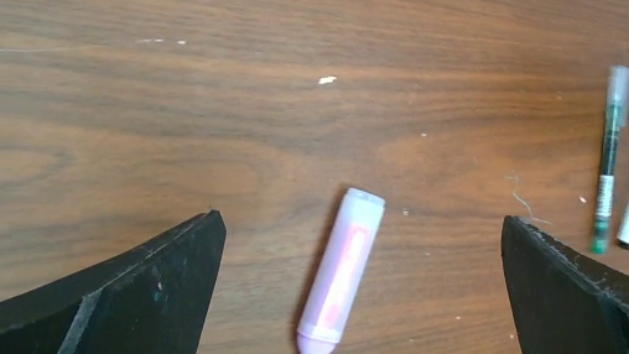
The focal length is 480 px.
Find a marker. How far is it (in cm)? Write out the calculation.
Location: (339, 279)
Endpoints: (314, 280), (356, 295)
Size in the image = √((356 - 314)² + (295 - 280)²) = 45 px
Actual size ≈ 2.3 cm
Depth = focal length · actual size / size in the image = 480 · 2.3 / 45 = 24.5 cm
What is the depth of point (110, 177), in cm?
20.9
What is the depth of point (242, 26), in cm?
23.5
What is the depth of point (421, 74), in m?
0.284
